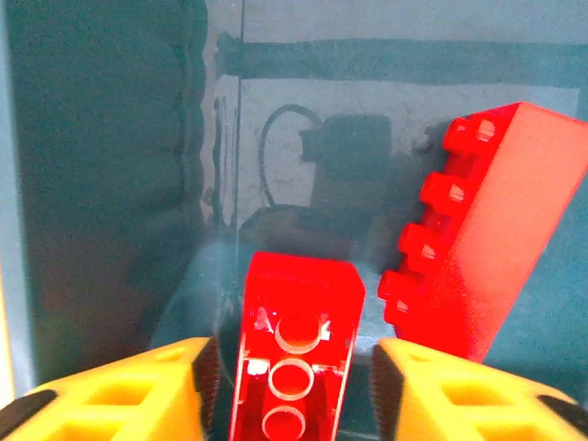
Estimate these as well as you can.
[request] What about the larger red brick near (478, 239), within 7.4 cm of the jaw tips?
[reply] yes
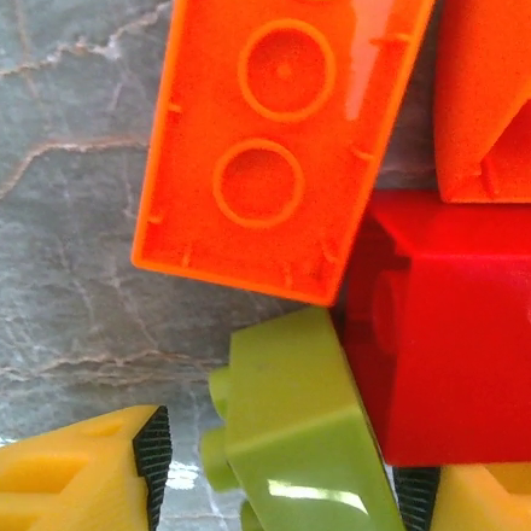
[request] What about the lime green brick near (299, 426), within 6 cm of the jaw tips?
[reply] yes
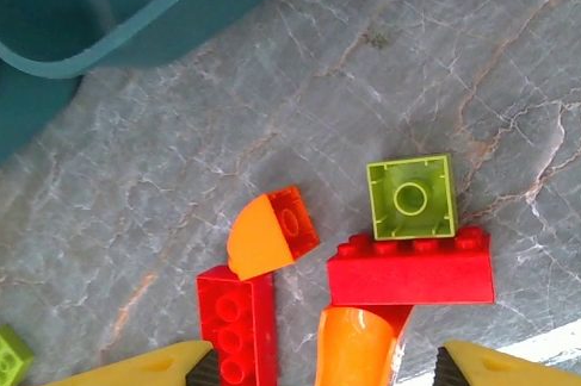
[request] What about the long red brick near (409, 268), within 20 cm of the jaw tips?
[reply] yes
